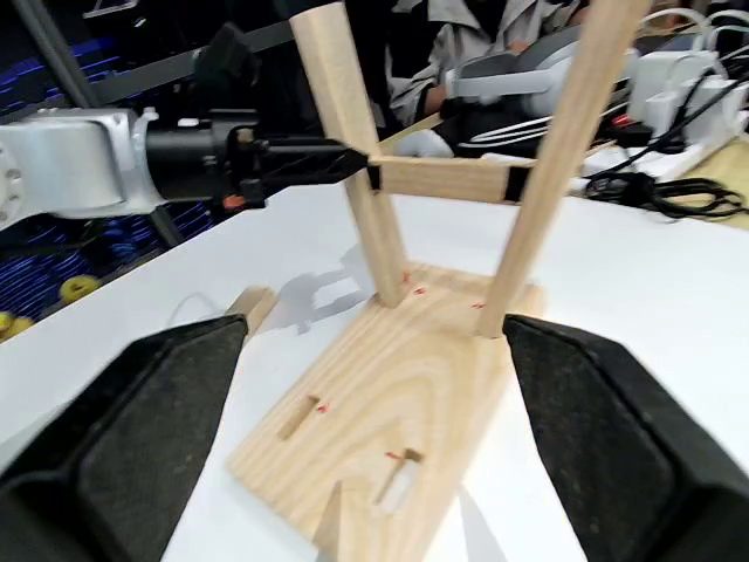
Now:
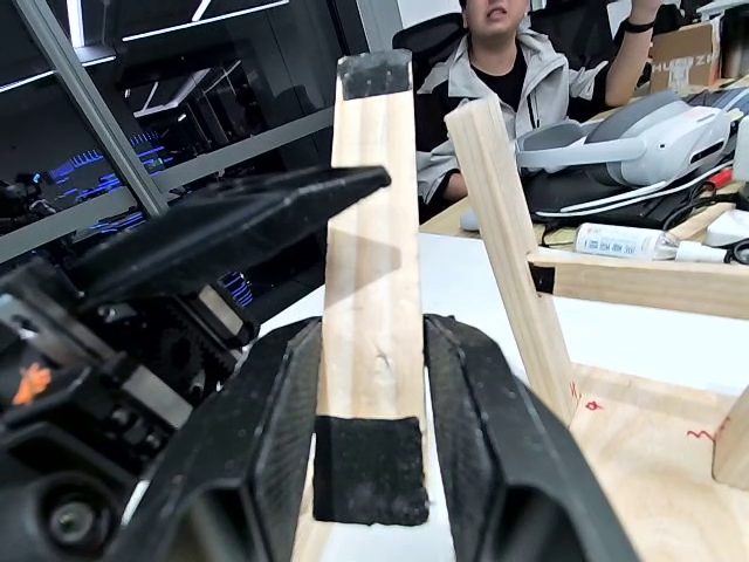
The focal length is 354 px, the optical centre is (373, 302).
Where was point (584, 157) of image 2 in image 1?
[504, 87]
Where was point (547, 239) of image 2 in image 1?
hidden
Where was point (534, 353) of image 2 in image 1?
[368, 241]
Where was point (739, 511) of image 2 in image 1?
[484, 354]
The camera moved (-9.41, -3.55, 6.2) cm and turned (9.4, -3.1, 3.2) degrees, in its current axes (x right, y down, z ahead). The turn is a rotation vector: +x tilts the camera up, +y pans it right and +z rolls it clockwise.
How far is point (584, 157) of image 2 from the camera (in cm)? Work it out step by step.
In image 1: (504, 87)
Lens distortion: small
With the camera's turn undone = (504, 87) rotated by (-9.4, 3.1, -3.2) degrees = (504, 150)
Shift in x = 504 - 584 = -80 px
Pixels from centre = 504 - 373 = 131 px
Depth = (focal length * move right - pixels from centre * move ahead) / shift = (354 * (-9.41) - 131 * 6.2) / (-80) = (-3331.14 - 812.2) / (-80) = -4143.34 / (-80) = 51.8 cm
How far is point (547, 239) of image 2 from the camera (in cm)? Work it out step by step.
In image 1: hidden, so can't triangulate
Estimated depth: about 52.2 cm
